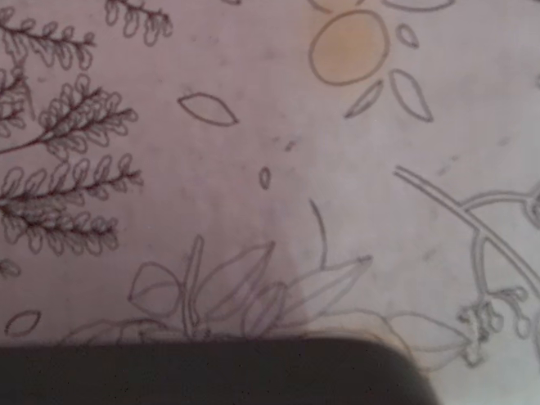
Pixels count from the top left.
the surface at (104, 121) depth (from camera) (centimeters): 8.5
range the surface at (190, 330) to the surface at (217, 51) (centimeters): 4.6
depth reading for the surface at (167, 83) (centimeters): 8.6
